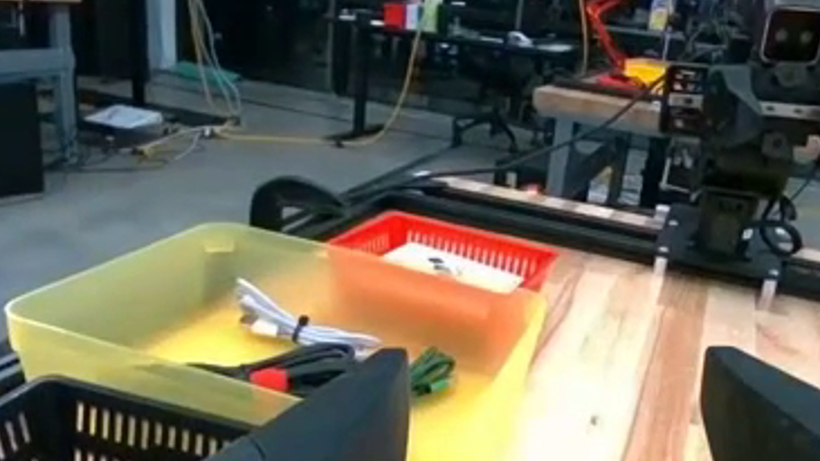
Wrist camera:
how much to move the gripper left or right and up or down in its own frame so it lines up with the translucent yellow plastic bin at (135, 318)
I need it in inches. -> left 9.4 in, then down 5.4 in
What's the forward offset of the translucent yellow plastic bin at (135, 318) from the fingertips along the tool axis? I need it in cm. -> 31.7 cm
